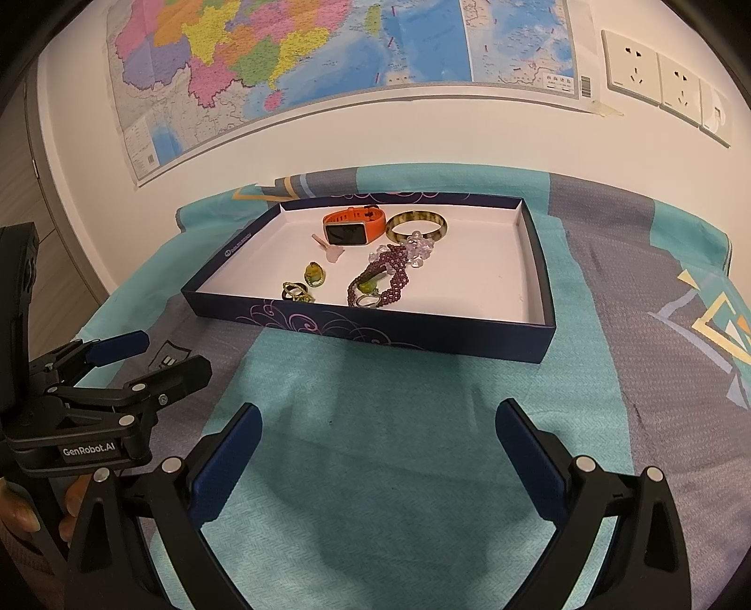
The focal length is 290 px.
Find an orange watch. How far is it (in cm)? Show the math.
Location: (353, 225)
Edges: (323, 229), (385, 222)
Size in the image = √((385 − 323)² + (229 − 222)²) = 62 px
Physical size ≈ 6.1 cm
Distance from the camera = focal length × physical size / size in the image = 290 × 6.1 / 62 = 28.5 cm
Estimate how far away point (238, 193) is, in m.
0.43
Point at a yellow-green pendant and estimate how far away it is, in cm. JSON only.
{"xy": [314, 272], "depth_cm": 24.0}
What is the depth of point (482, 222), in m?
0.28
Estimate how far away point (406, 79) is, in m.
0.26
